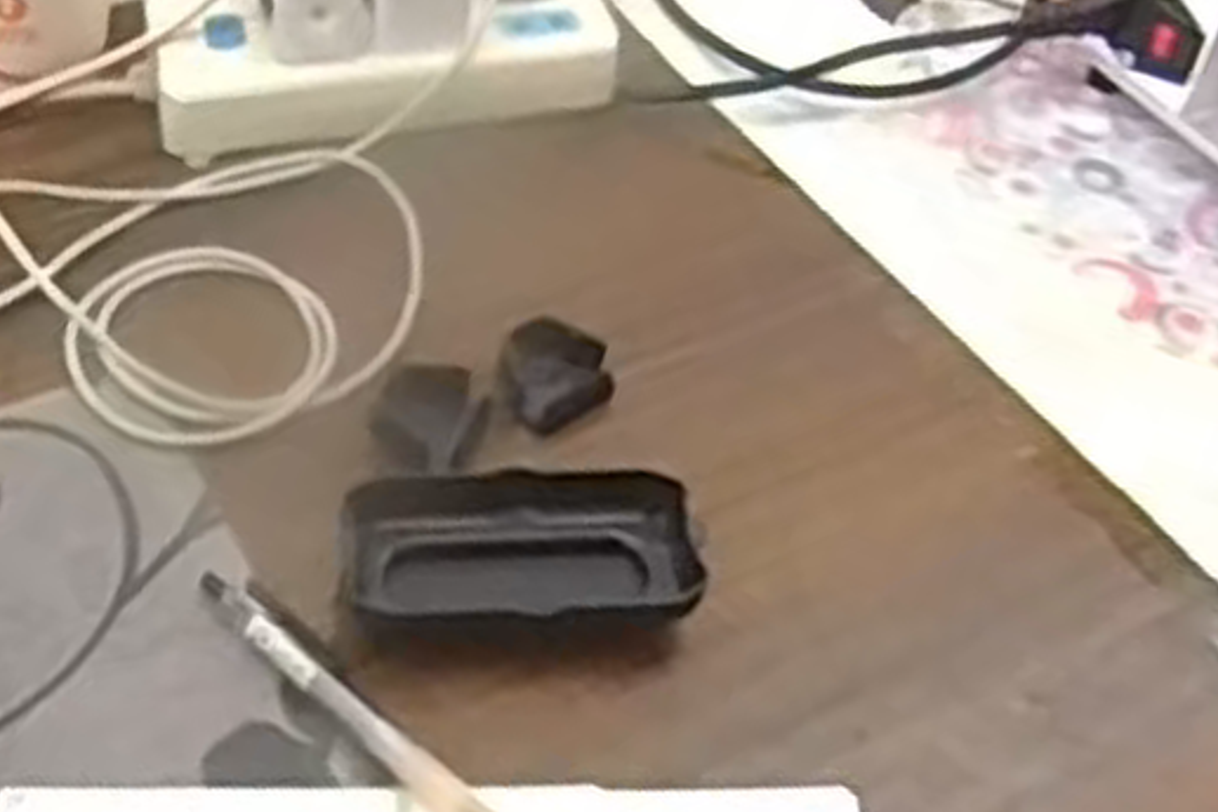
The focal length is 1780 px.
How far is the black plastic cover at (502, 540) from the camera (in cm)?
57.4
